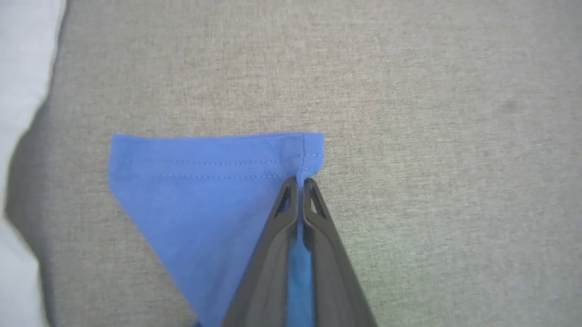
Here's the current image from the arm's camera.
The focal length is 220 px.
(1) Looking at this photo, what's the depth of the surface at (366, 114)?
[a] 11.8 cm
[b] 66.9 cm
[c] 37.5 cm
[d] 21.0 cm
Solution: a
(2) How far away from the viewer does the surface at (114, 80) sit?
[a] 3.7 cm
[b] 6.5 cm
[c] 20.2 cm
[d] 11.5 cm
Solution: d
(3) What distance is the surface at (171, 67) from the camera at?
[a] 11.7 cm
[b] 39.2 cm
[c] 21.4 cm
Solution: a
(4) Can you tell how far the surface at (291, 151) is from the camera?
[a] 2.3 cm
[b] 5.0 cm
[c] 11.0 cm
Solution: c
(5) Tell me the distance from the viewpoint to the surface at (414, 109).
[a] 49.1 cm
[b] 12.0 cm
[c] 24.3 cm
Solution: b
(6) Please report the distance between the lens and the surface at (248, 44).
[a] 33.3 cm
[b] 55.0 cm
[c] 12.2 cm
[d] 20.2 cm
Solution: c
